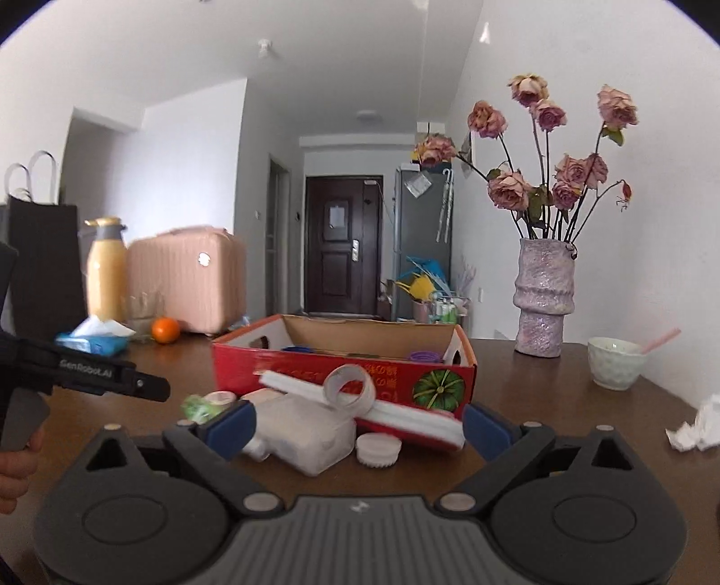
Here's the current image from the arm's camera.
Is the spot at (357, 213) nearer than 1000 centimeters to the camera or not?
yes
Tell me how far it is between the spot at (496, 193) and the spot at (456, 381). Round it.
33 centimeters
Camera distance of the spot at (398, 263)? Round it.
319 centimeters
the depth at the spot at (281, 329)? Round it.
60 centimeters
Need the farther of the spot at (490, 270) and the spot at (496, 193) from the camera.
the spot at (490, 270)
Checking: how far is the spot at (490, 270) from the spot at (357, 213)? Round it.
338 centimeters
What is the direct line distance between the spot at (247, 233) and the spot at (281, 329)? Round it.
284 centimeters
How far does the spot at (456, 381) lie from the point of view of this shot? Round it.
35 centimeters
